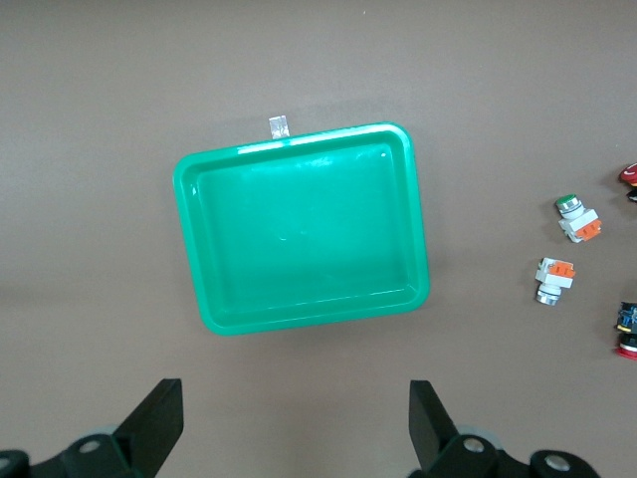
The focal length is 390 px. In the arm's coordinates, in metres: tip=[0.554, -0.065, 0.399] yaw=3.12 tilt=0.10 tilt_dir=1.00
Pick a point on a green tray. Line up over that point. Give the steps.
Green tray: pixel (304, 233)
Going straight down, the gripper lands at: (329, 237)
Error right in the picture ~ -0.037 m
Error up in the picture ~ 0.007 m
Picture right, in the arm's axes = (cos(yaw), sin(yaw)) = (cos(3.12), sin(3.12)) = (-1.000, 0.022)
Picture up, in the arm's axes = (-sin(yaw), cos(yaw)) = (-0.022, -1.000)
Move = error right * picture right + error up * picture up = -0.037 * (-1.000, 0.022) + 0.007 * (-0.022, -1.000) = (0.037, -0.008) m
New position = tip + move = (0.554, -0.065) + (0.037, -0.008) = (0.591, -0.073) m
Length of the move = sqrt(0.037**2 + (-0.008)**2) = 0.038 m
Lined up before the move (within 0.02 m)? 0.038 >= 0.02, so no
